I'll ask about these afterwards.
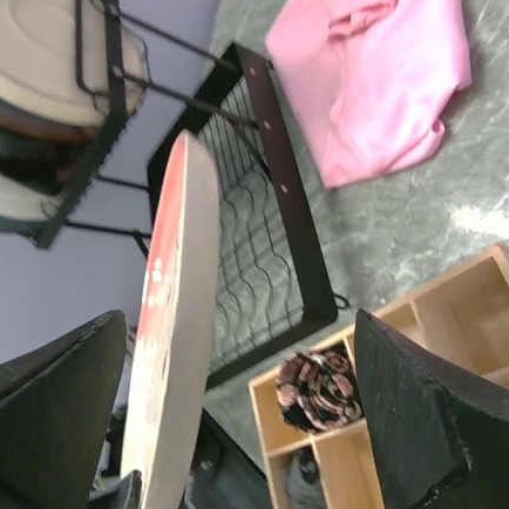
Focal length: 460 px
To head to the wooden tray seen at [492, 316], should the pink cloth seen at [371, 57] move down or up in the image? down
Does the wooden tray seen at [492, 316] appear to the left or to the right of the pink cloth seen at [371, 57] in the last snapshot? right
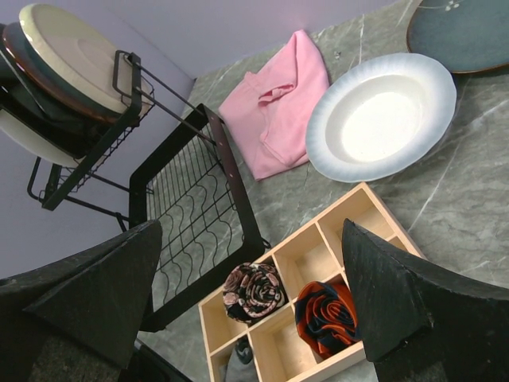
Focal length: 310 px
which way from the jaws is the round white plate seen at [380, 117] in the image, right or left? right
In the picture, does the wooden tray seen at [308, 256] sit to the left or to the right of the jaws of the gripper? right
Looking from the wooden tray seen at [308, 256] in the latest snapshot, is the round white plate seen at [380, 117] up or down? up
